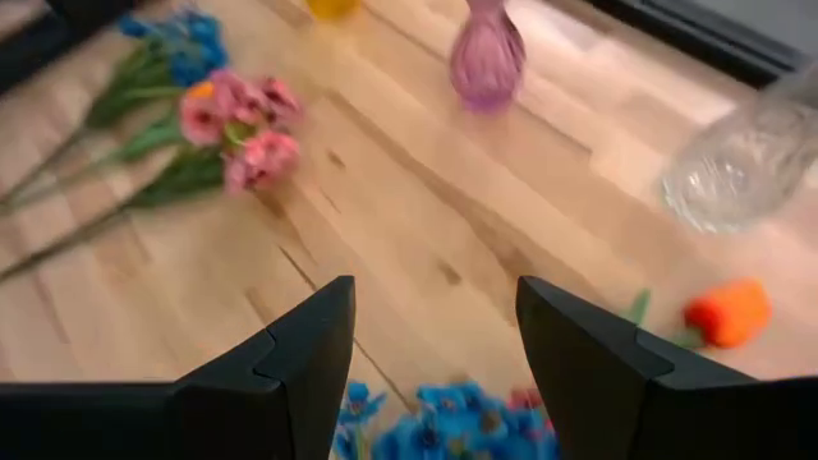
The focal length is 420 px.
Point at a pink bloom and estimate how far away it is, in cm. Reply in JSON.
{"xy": [202, 123], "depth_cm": 31.4}
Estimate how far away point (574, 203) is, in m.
0.310
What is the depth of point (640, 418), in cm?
6.2
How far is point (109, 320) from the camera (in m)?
0.332
